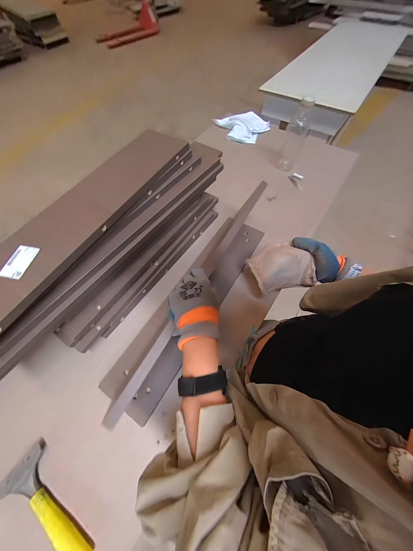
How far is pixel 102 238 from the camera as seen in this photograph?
0.39 meters

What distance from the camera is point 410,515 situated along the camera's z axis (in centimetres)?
10.4

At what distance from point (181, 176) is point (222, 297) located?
340 mm

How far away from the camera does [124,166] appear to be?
488mm

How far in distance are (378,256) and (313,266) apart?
1.86 meters

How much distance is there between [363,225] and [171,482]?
2241mm

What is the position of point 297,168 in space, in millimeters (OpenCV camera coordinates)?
(381, -452, 807)

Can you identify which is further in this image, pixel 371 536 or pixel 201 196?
pixel 201 196

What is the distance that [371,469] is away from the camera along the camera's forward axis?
0.412 ft

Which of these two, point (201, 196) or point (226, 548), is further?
point (201, 196)

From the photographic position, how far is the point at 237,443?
19.7 centimetres

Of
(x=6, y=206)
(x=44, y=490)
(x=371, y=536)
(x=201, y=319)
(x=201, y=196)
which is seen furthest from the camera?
(x=6, y=206)

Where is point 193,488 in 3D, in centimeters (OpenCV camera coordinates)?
(-1.1, 18.7, 17.7)

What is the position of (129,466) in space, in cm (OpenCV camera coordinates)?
(-15.1, 37.1, 39.0)

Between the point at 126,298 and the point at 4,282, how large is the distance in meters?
0.23

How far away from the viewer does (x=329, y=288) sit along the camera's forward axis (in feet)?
1.30

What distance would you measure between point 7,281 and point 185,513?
15.27 inches

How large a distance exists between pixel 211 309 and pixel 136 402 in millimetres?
287

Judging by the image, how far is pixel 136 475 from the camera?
380mm

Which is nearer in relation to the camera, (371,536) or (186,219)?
(371,536)

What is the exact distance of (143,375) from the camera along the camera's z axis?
0.32 m

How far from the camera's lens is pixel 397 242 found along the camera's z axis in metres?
1.70

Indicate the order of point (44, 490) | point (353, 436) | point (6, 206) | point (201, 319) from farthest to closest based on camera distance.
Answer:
point (6, 206) > point (44, 490) > point (201, 319) > point (353, 436)
